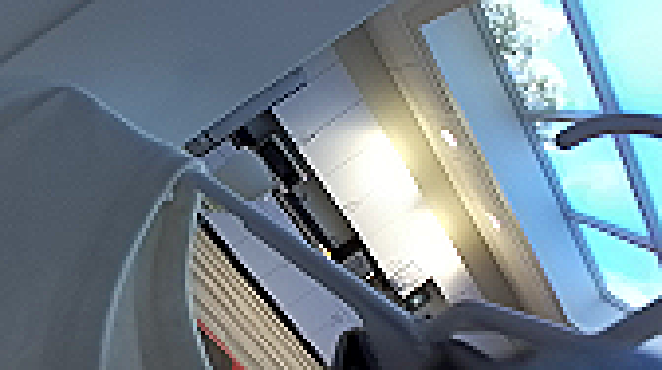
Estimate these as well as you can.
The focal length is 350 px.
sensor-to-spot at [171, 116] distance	26.3 centimeters.
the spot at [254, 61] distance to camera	25.8 centimeters.
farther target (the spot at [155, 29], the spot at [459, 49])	The spot at [459, 49].
